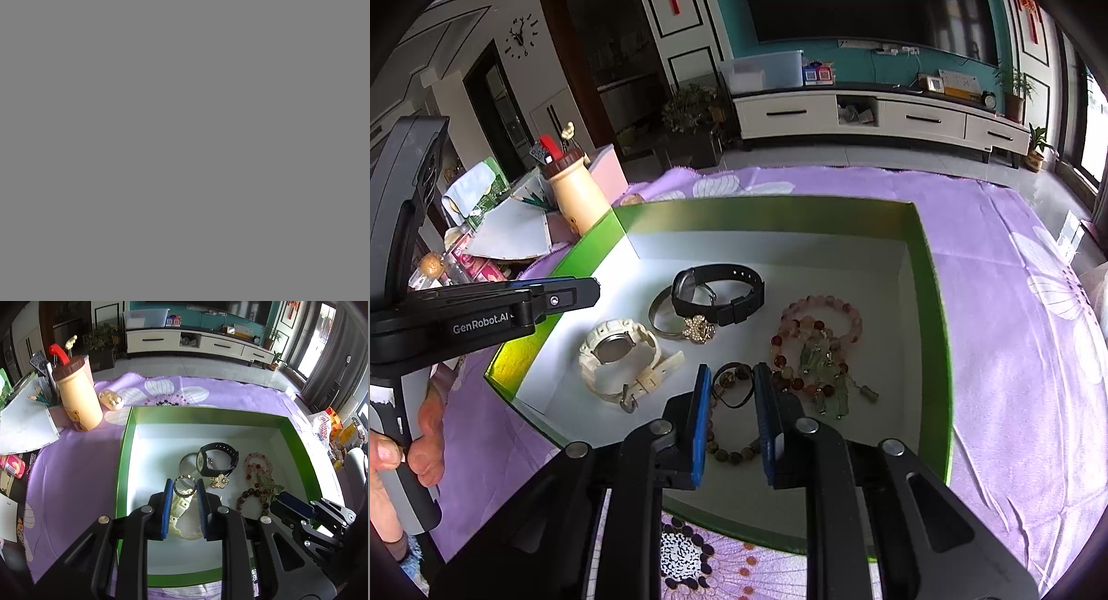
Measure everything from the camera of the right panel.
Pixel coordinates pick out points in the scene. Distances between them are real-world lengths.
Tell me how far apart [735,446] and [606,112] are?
320.2 centimetres

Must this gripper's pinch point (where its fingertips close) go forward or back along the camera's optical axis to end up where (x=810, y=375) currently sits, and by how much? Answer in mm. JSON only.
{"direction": "forward", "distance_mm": 41}

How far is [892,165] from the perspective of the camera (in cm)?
122.2

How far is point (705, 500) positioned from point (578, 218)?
357 mm

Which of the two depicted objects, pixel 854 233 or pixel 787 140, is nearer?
pixel 854 233

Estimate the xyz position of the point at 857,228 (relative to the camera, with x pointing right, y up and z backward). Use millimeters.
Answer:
(92, 53, -195)

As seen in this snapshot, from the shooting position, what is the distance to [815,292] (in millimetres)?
222

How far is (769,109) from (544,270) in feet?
5.076

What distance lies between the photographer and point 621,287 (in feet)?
0.930

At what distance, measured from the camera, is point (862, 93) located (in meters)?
1.152

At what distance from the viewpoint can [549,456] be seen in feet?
0.548

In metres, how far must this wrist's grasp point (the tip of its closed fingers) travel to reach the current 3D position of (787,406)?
0.045

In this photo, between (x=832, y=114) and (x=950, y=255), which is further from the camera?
(x=832, y=114)

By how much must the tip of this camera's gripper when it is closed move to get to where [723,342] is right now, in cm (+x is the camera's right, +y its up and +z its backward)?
(-0.9, 0.5, -8.1)

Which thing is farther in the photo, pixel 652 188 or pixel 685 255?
pixel 652 188

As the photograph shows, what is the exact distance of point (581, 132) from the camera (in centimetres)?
196.9

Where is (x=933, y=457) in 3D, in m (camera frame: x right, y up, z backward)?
(0.077, -0.061, -0.078)

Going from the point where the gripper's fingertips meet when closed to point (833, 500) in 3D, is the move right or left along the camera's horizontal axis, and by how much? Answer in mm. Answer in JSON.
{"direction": "right", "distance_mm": 20}

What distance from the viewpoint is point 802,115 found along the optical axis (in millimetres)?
1359

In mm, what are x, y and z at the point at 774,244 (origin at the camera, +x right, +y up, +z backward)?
(32, 47, -234)

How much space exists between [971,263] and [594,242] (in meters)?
0.367

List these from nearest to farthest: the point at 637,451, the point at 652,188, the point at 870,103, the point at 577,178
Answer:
the point at 637,451
the point at 577,178
the point at 652,188
the point at 870,103

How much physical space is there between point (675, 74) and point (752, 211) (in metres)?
2.036

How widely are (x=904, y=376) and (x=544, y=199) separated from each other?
524 mm

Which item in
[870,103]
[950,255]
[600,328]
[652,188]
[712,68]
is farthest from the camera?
[712,68]

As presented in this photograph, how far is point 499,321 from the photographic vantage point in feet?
0.281

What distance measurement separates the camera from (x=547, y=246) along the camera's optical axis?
343 millimetres
